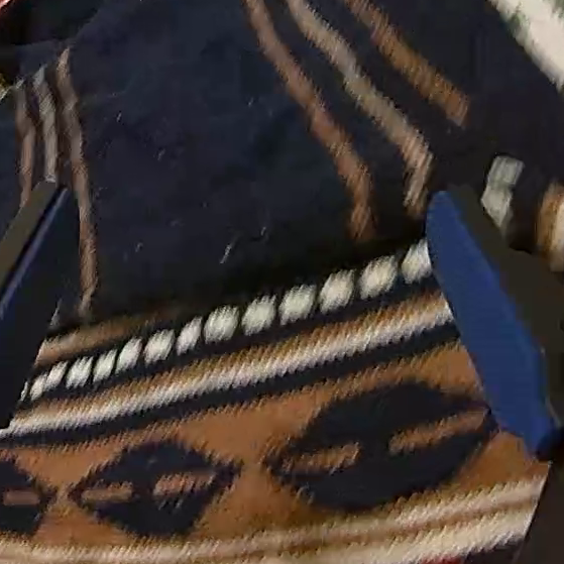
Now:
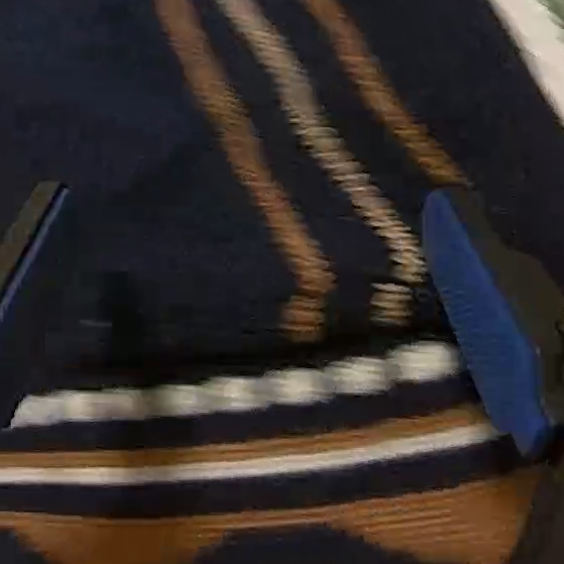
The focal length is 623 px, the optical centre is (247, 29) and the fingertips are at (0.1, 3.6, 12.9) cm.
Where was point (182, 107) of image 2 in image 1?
[274, 98]
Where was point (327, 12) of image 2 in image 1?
[371, 15]
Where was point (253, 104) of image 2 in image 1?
[325, 87]
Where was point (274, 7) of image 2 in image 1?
[333, 18]
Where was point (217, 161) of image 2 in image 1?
[301, 130]
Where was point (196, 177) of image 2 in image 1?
[286, 143]
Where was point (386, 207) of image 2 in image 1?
[421, 139]
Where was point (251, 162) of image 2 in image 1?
[325, 126]
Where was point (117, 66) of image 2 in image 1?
[222, 80]
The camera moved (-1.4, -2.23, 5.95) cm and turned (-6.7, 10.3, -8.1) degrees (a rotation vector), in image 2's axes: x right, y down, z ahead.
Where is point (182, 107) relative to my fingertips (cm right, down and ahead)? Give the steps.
Same point in image 1: (274, 98)
Lens distortion: small
With the camera's turn undone = (274, 98) rotated by (6.7, -10.3, 8.1) degrees = (157, 20)
Shift in y = 20 - 107 = -87 px
Pixels from centre = 20 - 29 = -9 px
Depth = (focal length * move down - pixels from centre * move ahead) / shift = (623 * (-2.23) - (-9) * 5.95) / (-87) = (-1389.29 - (-53.55)) / (-87) = -1335.74 / (-87) = 15.4 cm
Right of the camera = (x - centre x) * depth / focal length = (182 - 247) * 15.4 / 623 = -1.6 cm
Down from the camera = (y - centre y) * depth / focal length = (107 - 29) * 15.4 / 623 = 1.9 cm
From the fingertips = (right, down, depth) - fingertips = (-1.6, 1.9, 15.4) - (0.1, 3.6, 12.9) = (-1.7, -1.7, 2.5) cm
Between the fingers? no
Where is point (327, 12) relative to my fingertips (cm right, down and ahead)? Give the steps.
Same point in image 1: (371, 15)
Lens distortion: small
With the camera's turn undone = (371, 15) rotated by (6.7, -10.3, 8.1) degrees = (264, -48)
Shift in x = 264 - 327 = -63 px
Pixels from centre = 264 - 247 = 17 px
Depth = (focal length * move right - pixels from centre * move ahead) / shift = (623 * (-1.4) - 17 * 5.95) / (-63) = (-872.2 - 101.15) / (-63) = -973.35 / (-63) = 15.5 cm
Right of the camera = (x - centre x) * depth / focal length = (327 - 247) * 15.5 / 623 = 2.0 cm
Down from the camera = (y - centre y) * depth / focal length = (12 - 29) * 15.5 / 623 = -0.4 cm
From the fingertips = (right, down, depth) - fingertips = (2.0, -0.4, 15.5) - (0.1, 3.6, 12.9) = (1.9, -4.0, 2.6) cm
Between the fingers? no
